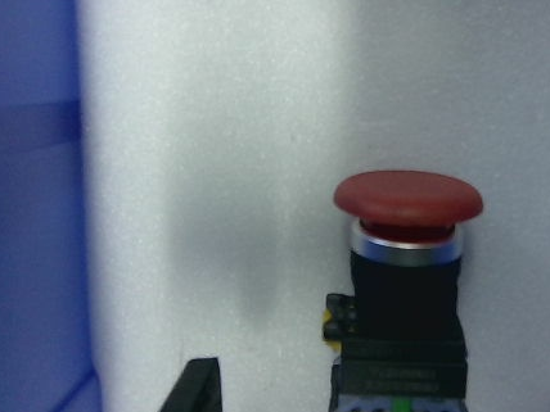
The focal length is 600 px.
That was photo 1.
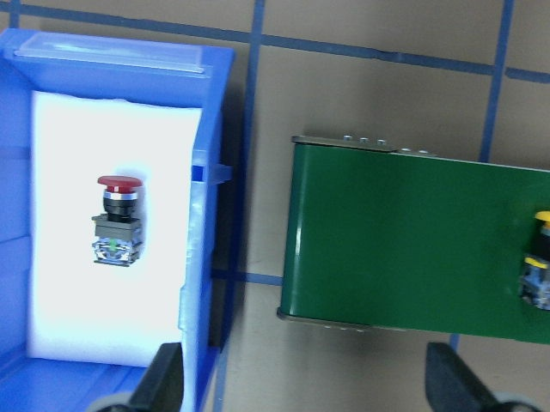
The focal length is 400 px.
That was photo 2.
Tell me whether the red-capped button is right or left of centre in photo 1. right
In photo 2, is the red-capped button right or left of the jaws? left
